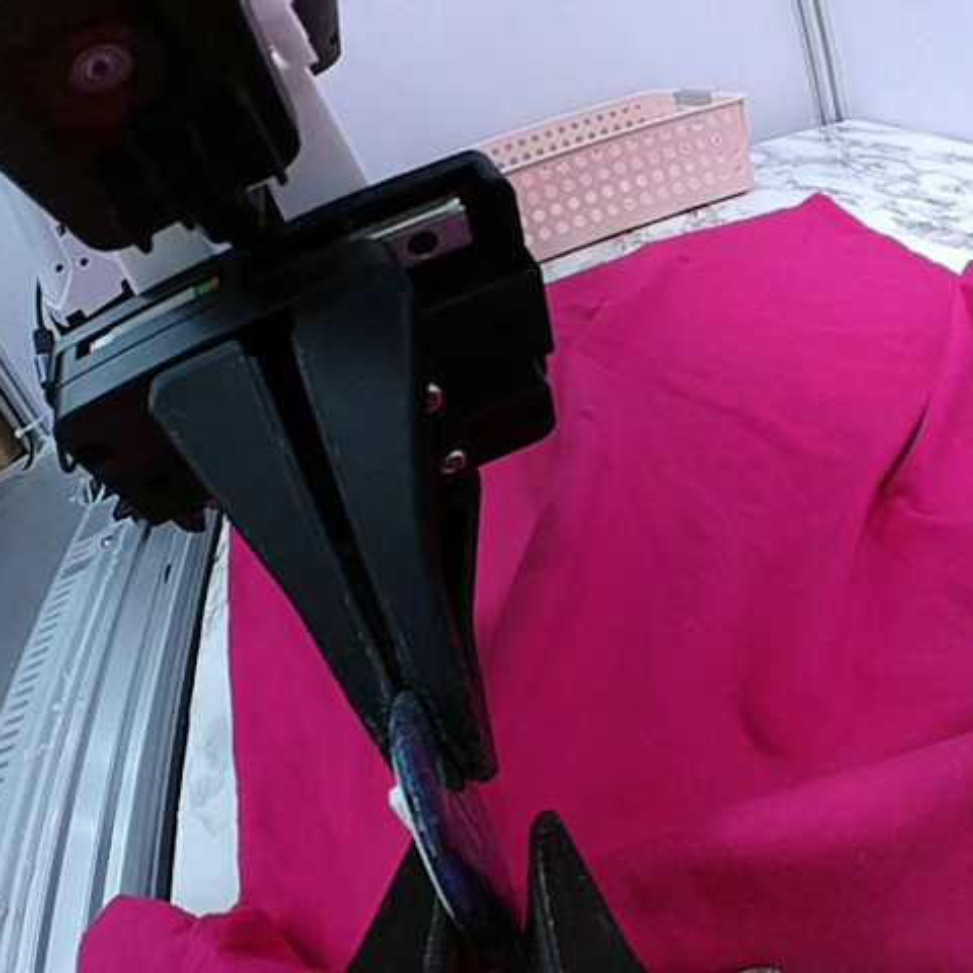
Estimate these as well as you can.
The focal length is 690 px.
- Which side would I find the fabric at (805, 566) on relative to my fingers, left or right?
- The fabric at (805, 566)? right.
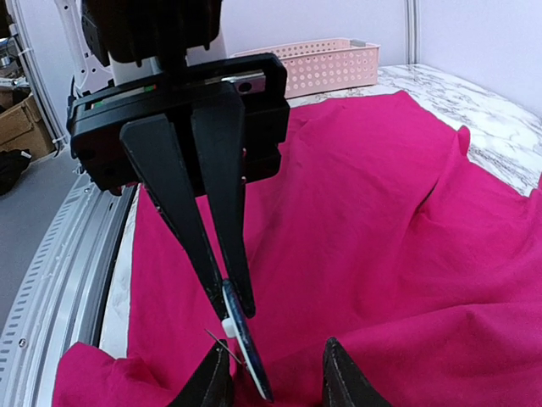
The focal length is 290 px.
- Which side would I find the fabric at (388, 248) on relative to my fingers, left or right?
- The fabric at (388, 248)? right.
